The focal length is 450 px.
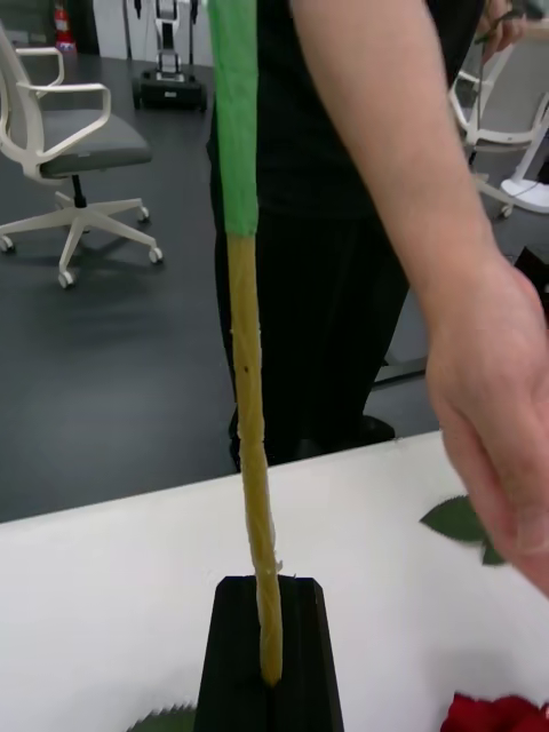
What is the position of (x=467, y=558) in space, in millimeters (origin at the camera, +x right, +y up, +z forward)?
(180, -178, 411)

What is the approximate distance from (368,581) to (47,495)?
105.8 cm

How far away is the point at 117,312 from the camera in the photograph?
68.94 inches

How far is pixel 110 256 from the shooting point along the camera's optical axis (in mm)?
2025

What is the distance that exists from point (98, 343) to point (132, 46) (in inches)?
175.41

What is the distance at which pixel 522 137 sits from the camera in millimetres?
2657

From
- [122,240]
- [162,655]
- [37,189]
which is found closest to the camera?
[162,655]

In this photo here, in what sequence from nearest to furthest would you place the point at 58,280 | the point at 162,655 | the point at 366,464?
the point at 162,655 < the point at 366,464 < the point at 58,280

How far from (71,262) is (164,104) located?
2.640 metres

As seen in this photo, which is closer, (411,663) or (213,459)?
(411,663)

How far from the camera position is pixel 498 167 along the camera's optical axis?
11.254 ft

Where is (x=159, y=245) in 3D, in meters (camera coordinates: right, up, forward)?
(-0.537, 0.579, 2.141)

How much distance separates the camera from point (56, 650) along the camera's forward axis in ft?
1.064

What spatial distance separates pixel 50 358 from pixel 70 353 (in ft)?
0.210

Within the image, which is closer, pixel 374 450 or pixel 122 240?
pixel 374 450

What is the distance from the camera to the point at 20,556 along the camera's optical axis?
0.368 metres

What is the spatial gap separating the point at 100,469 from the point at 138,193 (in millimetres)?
1809

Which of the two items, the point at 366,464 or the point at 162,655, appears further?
the point at 366,464

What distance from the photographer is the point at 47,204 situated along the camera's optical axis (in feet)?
7.464

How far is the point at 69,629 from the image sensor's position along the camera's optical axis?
33.5 centimetres

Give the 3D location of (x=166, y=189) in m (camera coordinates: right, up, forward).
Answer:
(-0.615, 1.033, 2.603)

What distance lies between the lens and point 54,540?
38.1 cm

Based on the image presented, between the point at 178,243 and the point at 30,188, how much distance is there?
0.944m
